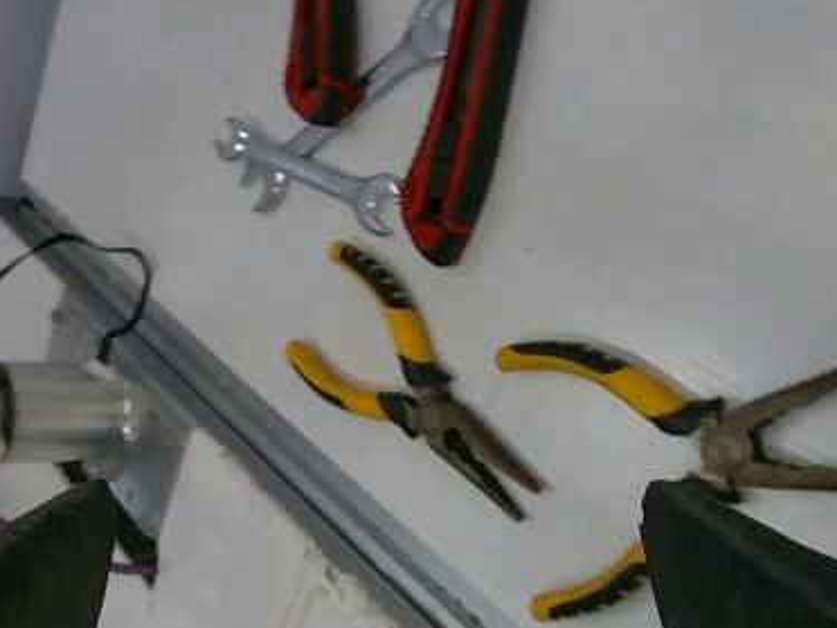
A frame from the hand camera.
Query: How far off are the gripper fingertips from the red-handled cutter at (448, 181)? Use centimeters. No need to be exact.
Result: Roughly 25 centimeters
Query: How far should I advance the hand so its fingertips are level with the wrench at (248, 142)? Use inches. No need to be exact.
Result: Roughly 14 inches
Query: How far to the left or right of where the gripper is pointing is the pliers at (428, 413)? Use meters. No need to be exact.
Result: Right: 0.02 meters
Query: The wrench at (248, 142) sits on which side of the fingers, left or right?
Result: Left
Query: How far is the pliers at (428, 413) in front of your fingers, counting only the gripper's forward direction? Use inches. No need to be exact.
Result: Roughly 6 inches
